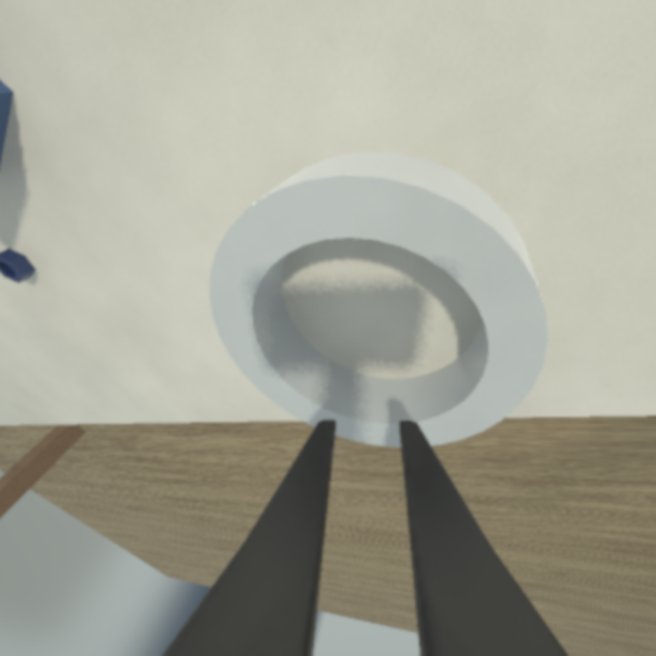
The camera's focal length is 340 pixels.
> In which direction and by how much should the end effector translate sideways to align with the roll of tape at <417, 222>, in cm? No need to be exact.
Maybe 1 centimeter right.
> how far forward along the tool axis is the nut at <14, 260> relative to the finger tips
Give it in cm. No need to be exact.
Roughly 7 centimeters.
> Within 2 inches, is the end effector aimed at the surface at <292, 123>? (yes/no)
No
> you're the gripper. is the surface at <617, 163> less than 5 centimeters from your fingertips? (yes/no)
No
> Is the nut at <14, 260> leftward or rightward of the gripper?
Left, judging by the image.
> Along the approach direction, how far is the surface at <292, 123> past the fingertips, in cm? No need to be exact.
Approx. 4 centimeters.
